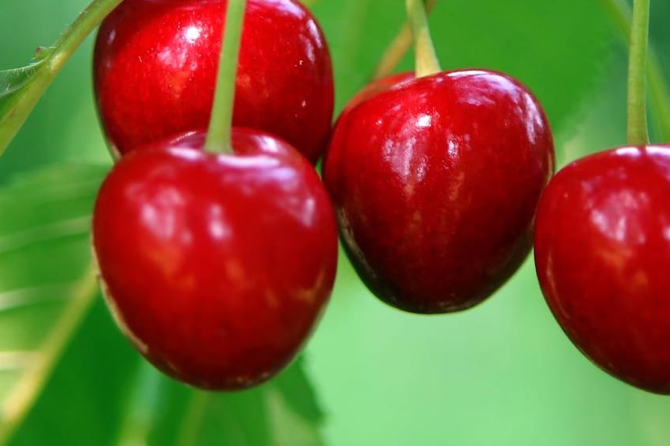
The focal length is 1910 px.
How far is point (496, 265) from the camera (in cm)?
18.1
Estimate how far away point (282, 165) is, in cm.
16.3
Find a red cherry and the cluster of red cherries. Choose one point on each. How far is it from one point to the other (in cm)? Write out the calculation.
Red cherry: pixel (215, 256), depth ≈ 15.8 cm
Cluster of red cherries: pixel (401, 206), depth ≈ 17.6 cm
Gap across the image ≈ 1.5 cm
Depth gap = 17.6 - 15.8 = 1.8 cm
Straight-line distance = √(gap across the image² + depth gap²) = √(1.5² + 1.8²) = 2.3 cm
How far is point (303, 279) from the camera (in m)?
0.162
